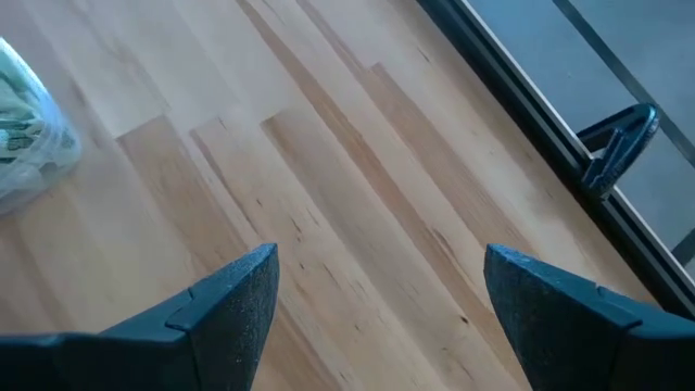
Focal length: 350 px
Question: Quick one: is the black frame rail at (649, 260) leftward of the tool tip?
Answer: No

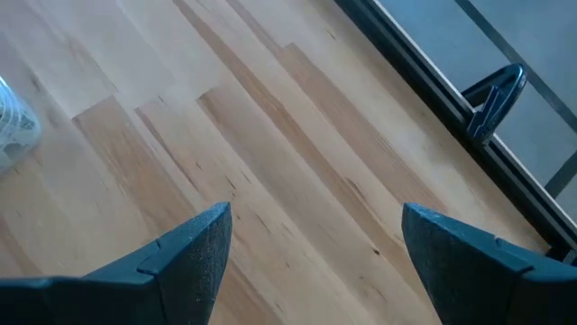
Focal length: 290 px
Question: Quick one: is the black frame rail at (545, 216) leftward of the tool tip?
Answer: No

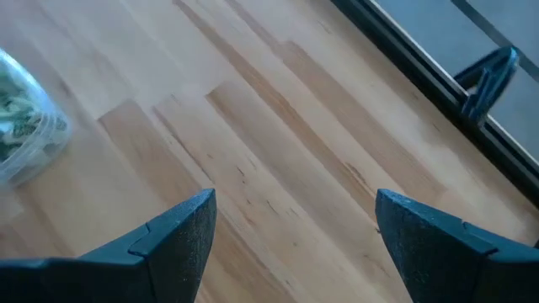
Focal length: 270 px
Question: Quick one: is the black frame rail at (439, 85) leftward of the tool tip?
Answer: No

